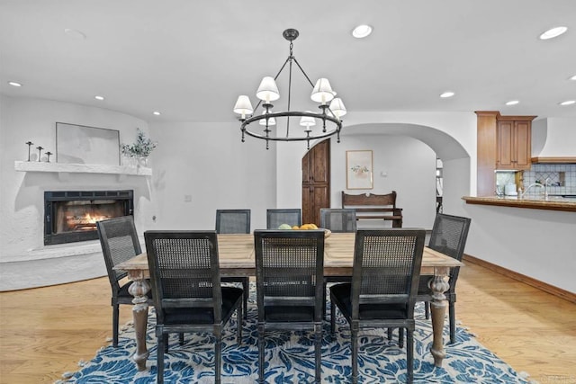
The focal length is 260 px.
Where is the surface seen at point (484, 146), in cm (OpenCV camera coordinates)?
(302, -70, 405)

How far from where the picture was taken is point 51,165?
3.26 meters

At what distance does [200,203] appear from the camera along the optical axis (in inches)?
183

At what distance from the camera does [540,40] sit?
6.95 feet

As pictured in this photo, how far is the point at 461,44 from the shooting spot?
2168 millimetres

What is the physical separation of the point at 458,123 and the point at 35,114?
19.1ft

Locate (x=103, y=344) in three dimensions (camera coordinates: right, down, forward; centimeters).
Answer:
(-139, 115, 199)

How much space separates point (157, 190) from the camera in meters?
4.61

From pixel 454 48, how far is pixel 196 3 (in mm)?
2059

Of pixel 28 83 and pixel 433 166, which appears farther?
pixel 433 166

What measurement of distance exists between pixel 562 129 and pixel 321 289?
5713 mm

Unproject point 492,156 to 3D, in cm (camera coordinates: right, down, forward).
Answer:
(315, -54, 406)

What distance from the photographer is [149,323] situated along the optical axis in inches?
90.3

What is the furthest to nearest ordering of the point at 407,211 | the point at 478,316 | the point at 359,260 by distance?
1. the point at 407,211
2. the point at 478,316
3. the point at 359,260

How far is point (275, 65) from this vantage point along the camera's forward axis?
2.47m

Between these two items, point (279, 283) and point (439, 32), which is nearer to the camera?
point (279, 283)

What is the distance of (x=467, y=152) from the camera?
4.04 metres

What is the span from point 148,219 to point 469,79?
488 cm

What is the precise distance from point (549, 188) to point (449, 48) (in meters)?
4.39

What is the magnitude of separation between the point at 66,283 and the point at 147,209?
1.45 meters

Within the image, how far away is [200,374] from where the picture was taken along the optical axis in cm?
166

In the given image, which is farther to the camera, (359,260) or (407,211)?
(407,211)

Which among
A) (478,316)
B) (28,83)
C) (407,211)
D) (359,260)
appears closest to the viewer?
(359,260)
